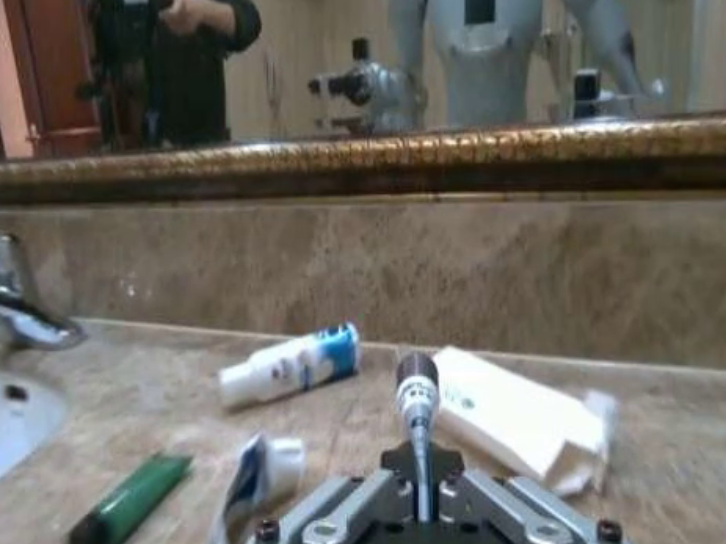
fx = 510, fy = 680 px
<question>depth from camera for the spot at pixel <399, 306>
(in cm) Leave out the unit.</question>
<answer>57</answer>
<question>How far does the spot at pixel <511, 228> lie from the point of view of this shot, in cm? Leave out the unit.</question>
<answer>51</answer>
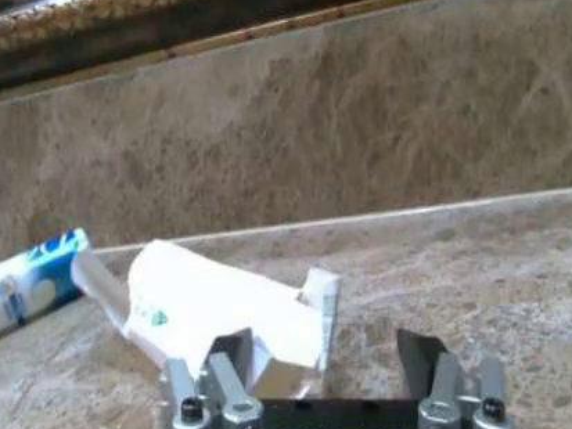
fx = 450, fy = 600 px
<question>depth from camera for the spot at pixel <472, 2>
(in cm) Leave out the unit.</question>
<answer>31</answer>
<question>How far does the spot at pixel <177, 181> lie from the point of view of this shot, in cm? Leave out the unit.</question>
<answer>41</answer>
